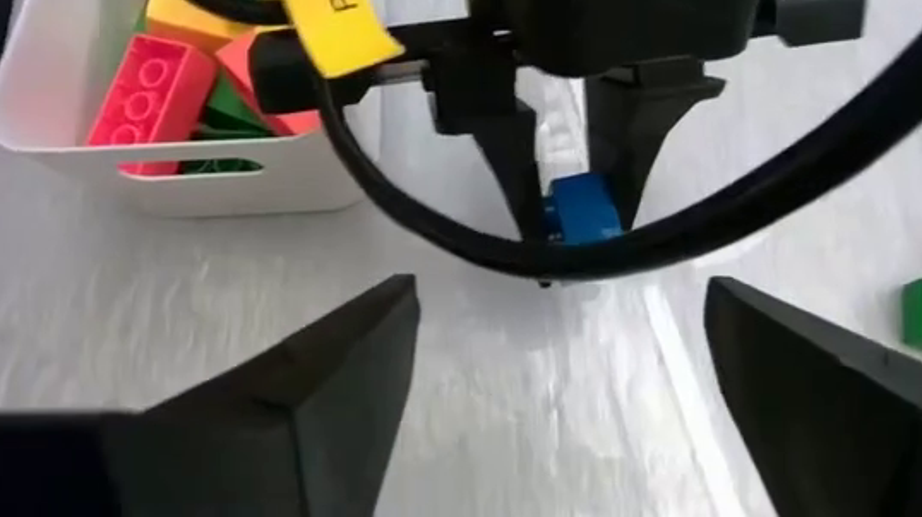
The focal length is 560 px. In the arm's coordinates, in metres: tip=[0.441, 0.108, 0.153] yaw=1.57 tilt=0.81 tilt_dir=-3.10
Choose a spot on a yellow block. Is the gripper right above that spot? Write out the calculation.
Yellow block: at (180, 23)
Spot straight below the gripper: (548, 401)
Gap right in the image ~ -0.163 m
Gap up in the image ~ 0.153 m
Image right, in the arm's axes = (cos(yaw), sin(yaw)) = (cos(1.57), sin(1.57)) = (0.001, 1.000)
Image up, in the arm's axes = (-sin(yaw), cos(yaw)) = (-1.000, 0.001)
Move = gap right * image right + gap up * image up = -0.163 * (0.001, 1.000) + 0.153 * (-1.000, 0.001) = (-0.153, -0.163) m
Target = tip + move = (0.441, 0.108) + (-0.153, -0.163) = (0.288, -0.055) m
Length of the move = sqrt((-0.153)**2 + (-0.163)**2) = 0.224 m
Lined up (within 0.02 m)? 0.224 >= 0.02, so no
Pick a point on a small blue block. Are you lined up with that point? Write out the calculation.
Small blue block: at (585, 209)
Spot straight below the gripper: (548, 401)
Gap right in the image ~ 0.012 m
Gap up in the image ~ 0.054 m
Image right, in the arm's axes = (cos(yaw), sin(yaw)) = (cos(1.57), sin(1.57)) = (0.001, 1.000)
Image up, in the arm's axes = (-sin(yaw), cos(yaw)) = (-1.000, 0.001)
Move = gap right * image right + gap up * image up = 0.012 * (0.001, 1.000) + 0.054 * (-1.000, 0.001) = (-0.054, 0.012) m
Target = tip + move = (0.441, 0.108) + (-0.054, 0.012) = (0.387, 0.120) m
Length of the move = sqrt((-0.054)**2 + 0.012**2) = 0.055 m
Lined up (within 0.02 m)? 0.055 >= 0.02, so no
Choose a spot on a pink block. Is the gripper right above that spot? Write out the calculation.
Pink block: at (161, 86)
Spot straight below the gripper: (548, 401)
Gap right in the image ~ -0.170 m
Gap up in the image ~ 0.125 m
Image right, in the arm's axes = (cos(yaw), sin(yaw)) = (cos(1.57), sin(1.57)) = (0.001, 1.000)
Image up, in the arm's axes = (-sin(yaw), cos(yaw)) = (-1.000, 0.001)
Move = gap right * image right + gap up * image up = -0.170 * (0.001, 1.000) + 0.125 * (-1.000, 0.001) = (-0.125, -0.170) m
Target = tip + move = (0.441, 0.108) + (-0.125, -0.170) = (0.316, -0.062) m
Length of the move = sqrt((-0.125)**2 + (-0.170)**2) = 0.211 m
Lined up (within 0.02 m)? 0.211 >= 0.02, so no
